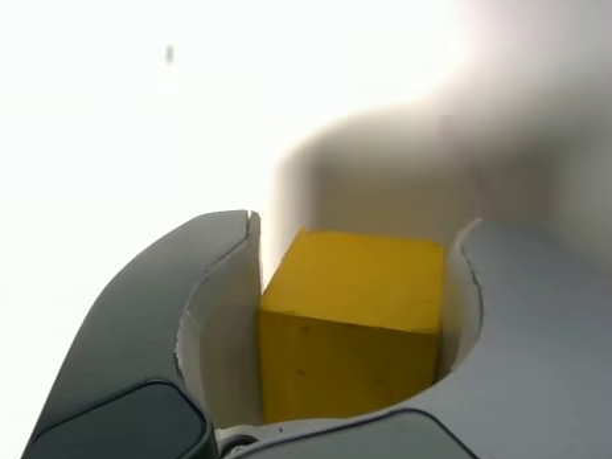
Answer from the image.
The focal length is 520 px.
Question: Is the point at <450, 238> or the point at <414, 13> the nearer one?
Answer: The point at <414, 13>.

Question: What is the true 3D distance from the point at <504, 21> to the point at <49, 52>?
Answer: 144 mm.

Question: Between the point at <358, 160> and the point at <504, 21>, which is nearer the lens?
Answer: The point at <504, 21>.

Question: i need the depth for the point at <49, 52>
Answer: 174 mm.

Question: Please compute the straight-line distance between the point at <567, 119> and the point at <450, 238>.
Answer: 48 mm.

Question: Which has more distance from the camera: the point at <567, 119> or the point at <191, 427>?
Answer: The point at <567, 119>.

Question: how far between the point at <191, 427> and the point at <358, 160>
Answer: 118 mm.

